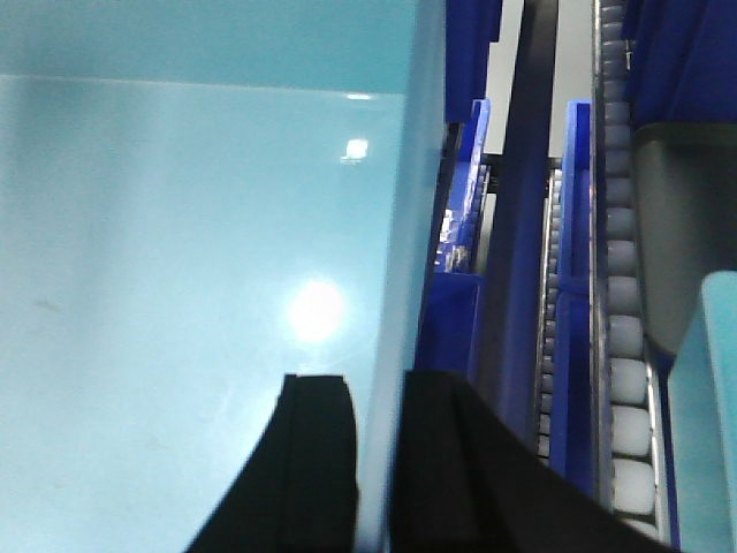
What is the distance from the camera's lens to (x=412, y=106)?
182mm

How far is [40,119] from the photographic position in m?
0.23

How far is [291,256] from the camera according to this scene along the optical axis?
216 mm

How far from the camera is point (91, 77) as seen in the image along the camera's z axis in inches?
9.20

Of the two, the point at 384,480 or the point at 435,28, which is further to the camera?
the point at 435,28

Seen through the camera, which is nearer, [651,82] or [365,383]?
[365,383]

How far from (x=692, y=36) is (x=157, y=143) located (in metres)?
0.41

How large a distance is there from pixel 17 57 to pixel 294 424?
0.714 ft

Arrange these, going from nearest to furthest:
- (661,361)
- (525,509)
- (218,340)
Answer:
1. (525,509)
2. (218,340)
3. (661,361)

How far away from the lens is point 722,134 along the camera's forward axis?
0.49 m

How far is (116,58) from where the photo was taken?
0.739ft

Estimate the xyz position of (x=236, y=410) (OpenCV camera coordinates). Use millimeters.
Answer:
(-51, 59, 221)

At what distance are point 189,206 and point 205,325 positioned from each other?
45 mm

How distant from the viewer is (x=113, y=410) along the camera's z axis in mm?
211

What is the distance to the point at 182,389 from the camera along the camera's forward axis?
212 mm

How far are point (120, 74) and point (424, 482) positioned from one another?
0.696 feet

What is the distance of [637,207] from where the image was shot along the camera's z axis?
0.47 m

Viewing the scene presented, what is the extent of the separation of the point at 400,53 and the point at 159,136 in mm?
101

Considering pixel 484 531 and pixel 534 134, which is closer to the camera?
pixel 484 531

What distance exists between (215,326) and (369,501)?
13.5cm

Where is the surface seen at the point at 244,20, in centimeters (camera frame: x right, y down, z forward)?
(-4.6, -8.9, 21.5)

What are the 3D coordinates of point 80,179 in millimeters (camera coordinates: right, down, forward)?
(-111, -30, 222)

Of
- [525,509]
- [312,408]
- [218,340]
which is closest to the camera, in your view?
[525,509]
